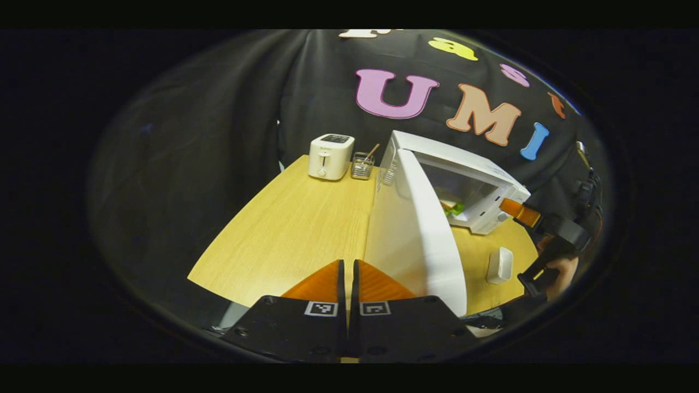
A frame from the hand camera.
Question: What's the range from the camera to the spot at column 297, row 254?
[1] 67 centimetres
[2] 131 centimetres
[3] 35 centimetres
[4] 18 centimetres
Answer: [3] 35 centimetres

Question: How far does the camera sit from the spot at column 323, row 124?
[1] 70 centimetres
[2] 139 centimetres
[3] 99 centimetres
[4] 50 centimetres
Answer: [1] 70 centimetres

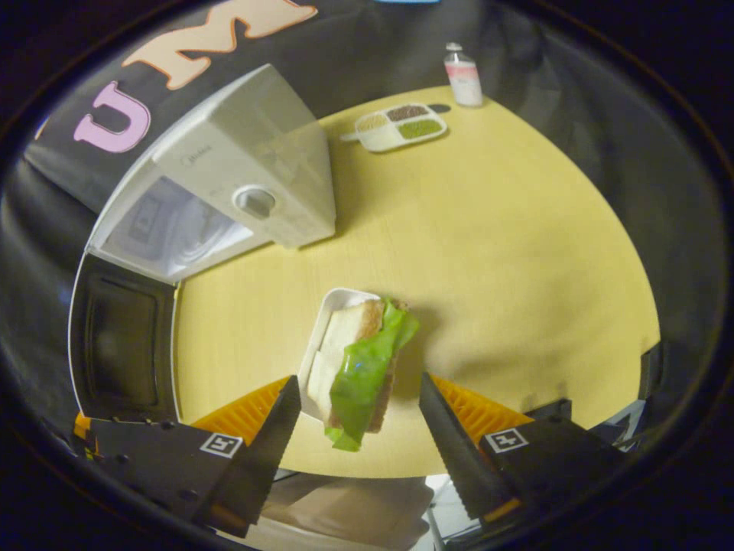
Question: What's the range from the camera to the spot at column 154, row 313?
[1] 35 centimetres
[2] 19 centimetres
[3] 11 centimetres
[4] 6 centimetres
Answer: [1] 35 centimetres

Question: How far does the camera sit from the spot at column 388, row 222?
[1] 297 centimetres
[2] 31 centimetres
[3] 140 centimetres
[4] 66 centimetres
Answer: [2] 31 centimetres

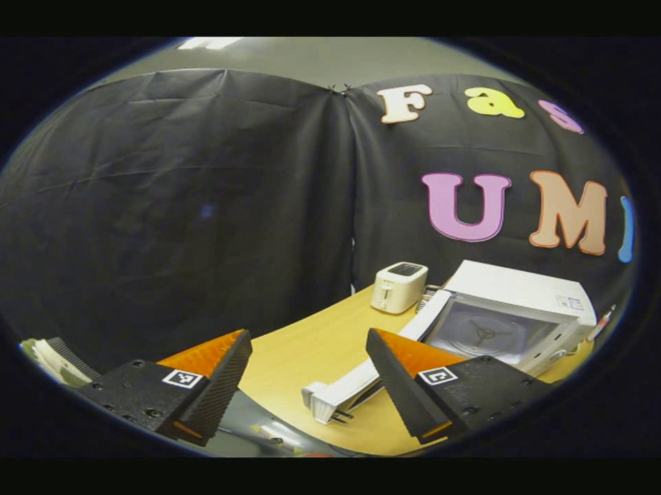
Question: What's the range from the camera to the spot at column 211, row 197?
[1] 61 centimetres
[2] 102 centimetres
[3] 173 centimetres
Answer: [1] 61 centimetres

Question: How far does the camera sit from the spot at column 390, row 210?
[1] 41 centimetres
[2] 401 centimetres
[3] 187 centimetres
[4] 87 centimetres
Answer: [4] 87 centimetres

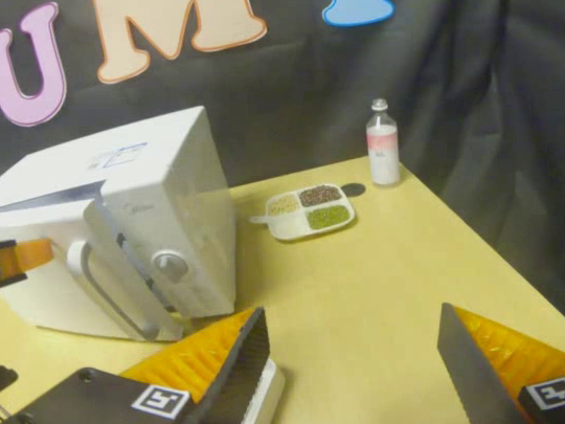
Question: What's the range from the camera to the spot at column 97, row 241?
[1] 42 centimetres
[2] 27 centimetres
Answer: [2] 27 centimetres

Question: How far does the camera sit from the spot at column 161, row 344?
[1] 42 centimetres
[2] 69 centimetres
Answer: [1] 42 centimetres

